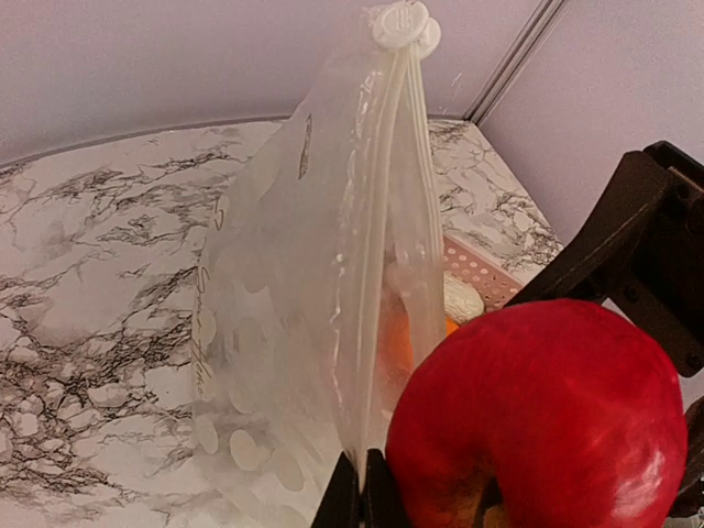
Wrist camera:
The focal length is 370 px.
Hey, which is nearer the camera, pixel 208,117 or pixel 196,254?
pixel 196,254
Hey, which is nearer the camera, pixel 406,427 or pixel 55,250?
pixel 406,427
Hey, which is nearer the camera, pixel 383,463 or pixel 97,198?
pixel 383,463
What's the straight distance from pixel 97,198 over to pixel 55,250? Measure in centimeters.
8.1
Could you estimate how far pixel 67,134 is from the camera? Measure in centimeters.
37.2
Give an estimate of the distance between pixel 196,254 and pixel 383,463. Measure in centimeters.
34.5
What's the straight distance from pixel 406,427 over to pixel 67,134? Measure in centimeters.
54.6
